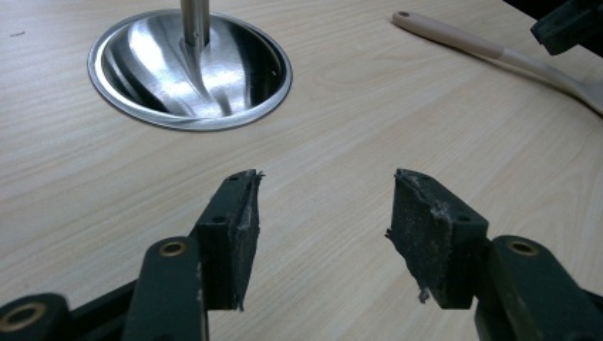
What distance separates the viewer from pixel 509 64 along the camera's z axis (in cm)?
35.7

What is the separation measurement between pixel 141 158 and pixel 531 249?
181 mm

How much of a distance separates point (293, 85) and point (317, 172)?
0.086 meters

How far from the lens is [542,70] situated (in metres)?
0.350

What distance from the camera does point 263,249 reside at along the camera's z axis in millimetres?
161

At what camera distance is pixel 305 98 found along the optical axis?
0.241 m

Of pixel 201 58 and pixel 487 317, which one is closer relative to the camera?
pixel 487 317

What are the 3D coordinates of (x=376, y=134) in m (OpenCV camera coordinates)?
(0.057, -0.028, 0.235)

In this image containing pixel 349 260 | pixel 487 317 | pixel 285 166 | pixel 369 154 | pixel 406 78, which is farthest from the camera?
pixel 406 78

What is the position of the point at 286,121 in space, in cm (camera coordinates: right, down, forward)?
(-1.1, -3.5, 22.1)

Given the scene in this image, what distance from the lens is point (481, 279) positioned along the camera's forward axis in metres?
0.071

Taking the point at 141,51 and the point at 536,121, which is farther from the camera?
the point at 536,121

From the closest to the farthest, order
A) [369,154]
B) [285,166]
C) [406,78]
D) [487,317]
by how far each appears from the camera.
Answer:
[487,317] < [285,166] < [369,154] < [406,78]

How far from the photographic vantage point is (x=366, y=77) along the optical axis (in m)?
0.279

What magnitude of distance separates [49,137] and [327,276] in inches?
6.74

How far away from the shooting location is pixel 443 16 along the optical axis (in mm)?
405

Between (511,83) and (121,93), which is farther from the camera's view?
(511,83)

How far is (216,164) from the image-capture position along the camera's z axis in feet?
0.610

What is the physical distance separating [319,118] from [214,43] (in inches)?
4.11

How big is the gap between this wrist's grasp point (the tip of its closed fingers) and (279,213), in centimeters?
6.8

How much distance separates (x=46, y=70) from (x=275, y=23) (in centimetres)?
18.8

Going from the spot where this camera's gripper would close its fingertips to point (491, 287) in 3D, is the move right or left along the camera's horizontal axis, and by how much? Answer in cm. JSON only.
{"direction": "right", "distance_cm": 3.2}

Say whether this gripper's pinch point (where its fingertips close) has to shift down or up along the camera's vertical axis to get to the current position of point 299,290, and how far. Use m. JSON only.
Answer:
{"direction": "down", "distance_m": 0.052}

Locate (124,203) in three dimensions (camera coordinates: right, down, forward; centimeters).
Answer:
(-9.1, 1.7, 15.8)

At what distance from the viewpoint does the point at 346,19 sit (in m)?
0.338

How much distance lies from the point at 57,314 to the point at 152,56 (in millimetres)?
212

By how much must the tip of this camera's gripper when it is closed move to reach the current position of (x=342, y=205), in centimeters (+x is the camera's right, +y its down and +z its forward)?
(1.5, 1.4, 7.6)
